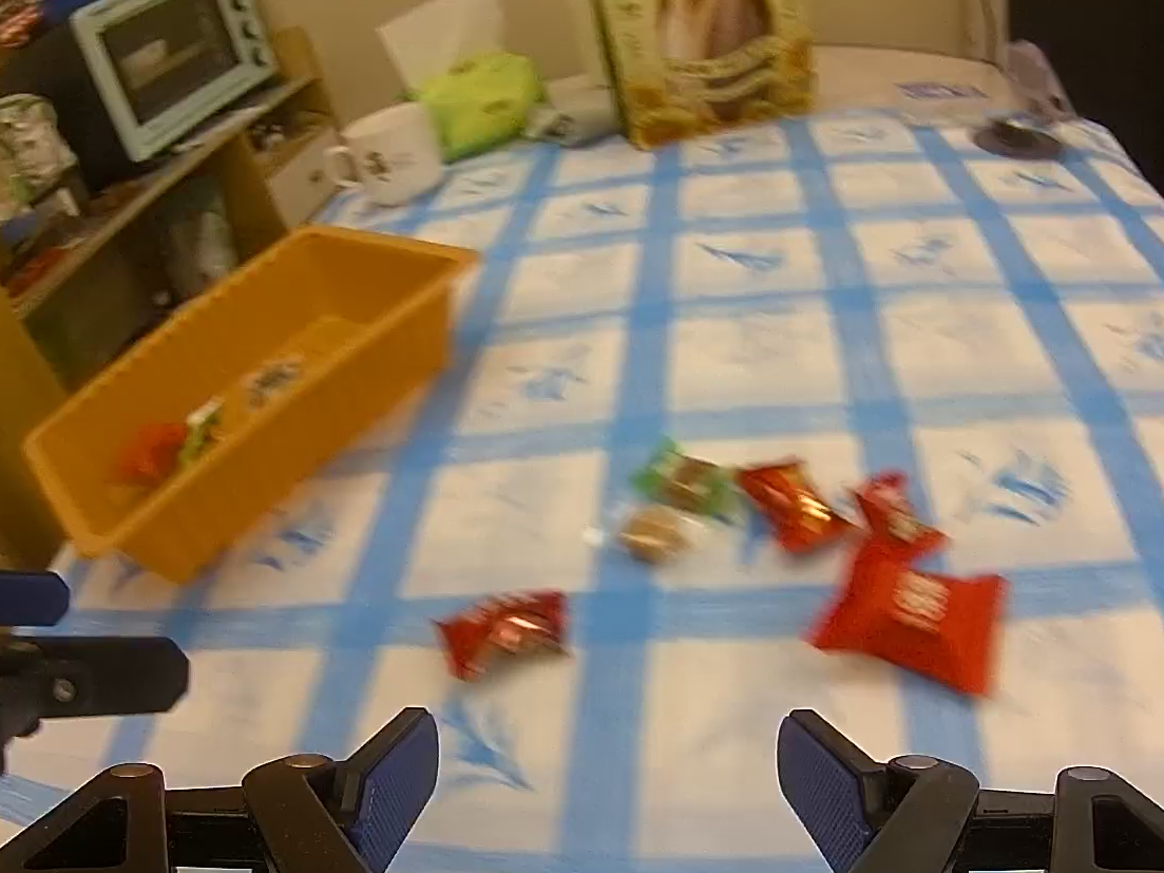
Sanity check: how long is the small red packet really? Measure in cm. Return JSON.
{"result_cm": 5.2}
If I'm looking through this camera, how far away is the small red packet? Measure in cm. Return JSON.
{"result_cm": 30.5}
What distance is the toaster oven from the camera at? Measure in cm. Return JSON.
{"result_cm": 102.6}
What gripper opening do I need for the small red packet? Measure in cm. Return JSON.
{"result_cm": 2.6}
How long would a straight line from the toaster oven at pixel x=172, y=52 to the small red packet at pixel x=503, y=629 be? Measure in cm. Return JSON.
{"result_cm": 134.1}
